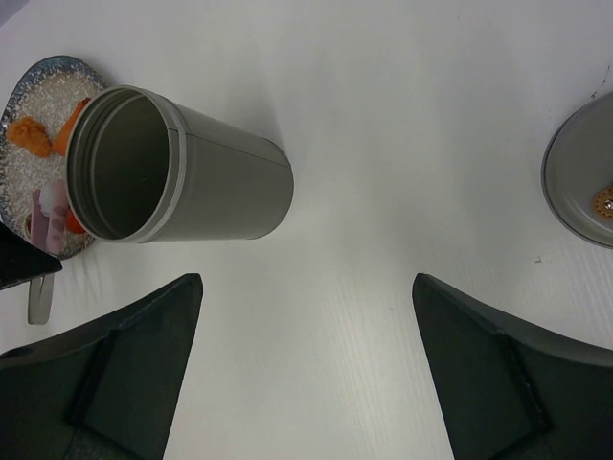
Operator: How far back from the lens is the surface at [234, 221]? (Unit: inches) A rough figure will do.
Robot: 12 inches
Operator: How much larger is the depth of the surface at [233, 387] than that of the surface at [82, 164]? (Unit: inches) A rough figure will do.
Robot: 5 inches
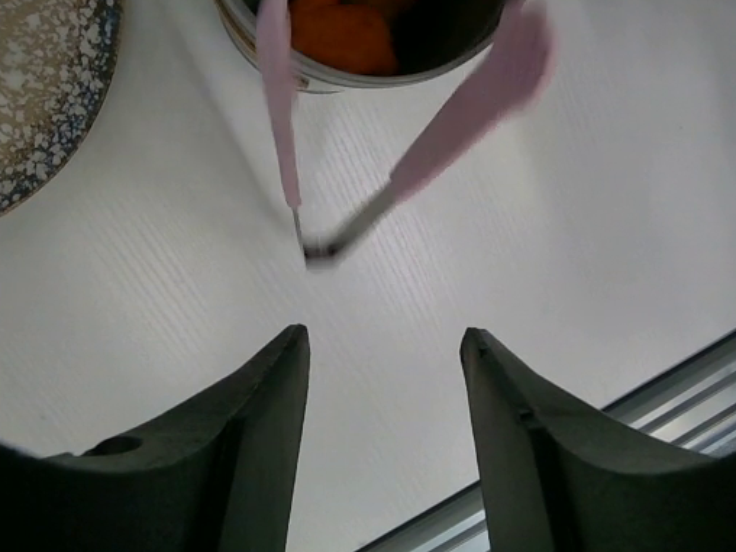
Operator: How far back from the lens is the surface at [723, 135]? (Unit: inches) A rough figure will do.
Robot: 15 inches
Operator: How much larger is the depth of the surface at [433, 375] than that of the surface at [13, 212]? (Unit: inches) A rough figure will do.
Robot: 3 inches
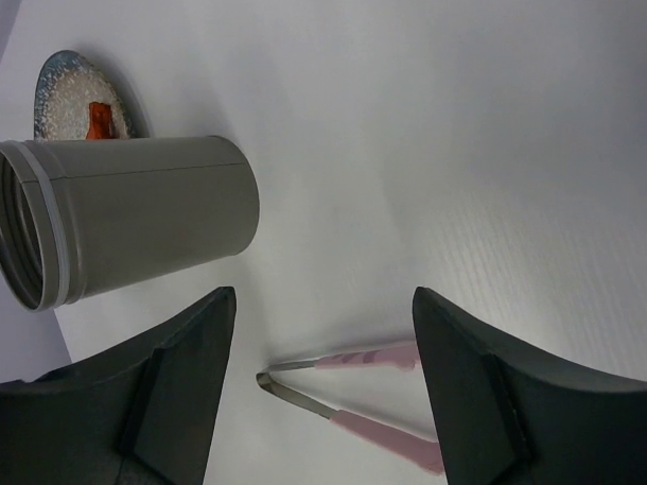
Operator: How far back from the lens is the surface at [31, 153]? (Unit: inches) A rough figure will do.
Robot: 9 inches
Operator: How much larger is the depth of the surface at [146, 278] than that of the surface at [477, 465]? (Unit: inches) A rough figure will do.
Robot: 8 inches
